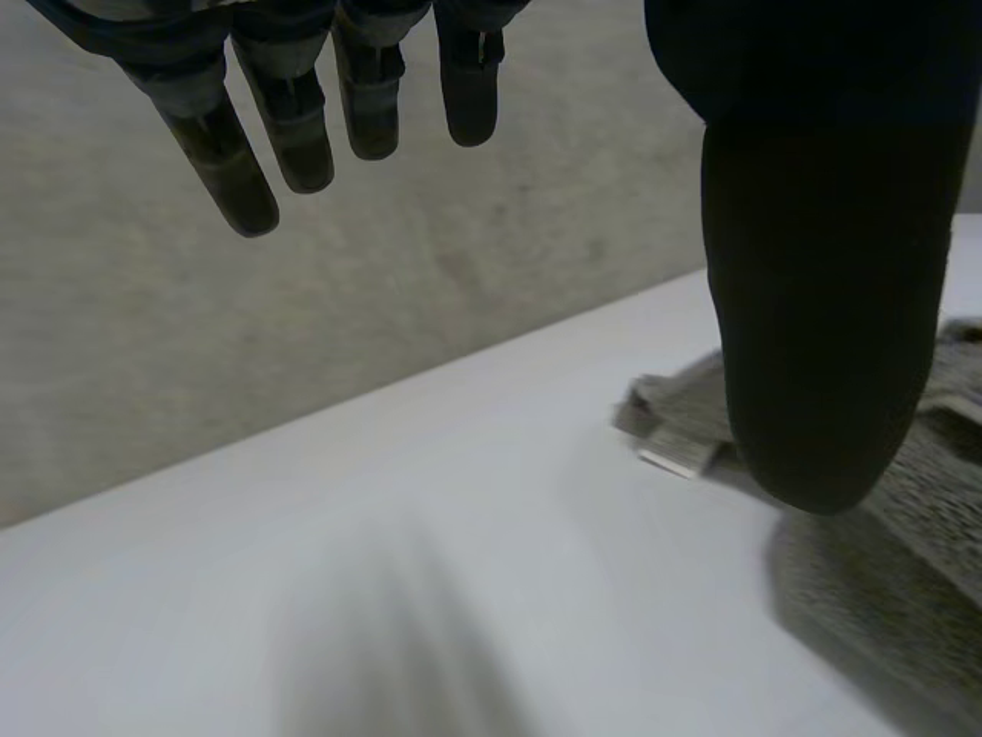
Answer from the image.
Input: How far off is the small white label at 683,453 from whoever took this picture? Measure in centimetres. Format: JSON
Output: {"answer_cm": 41}
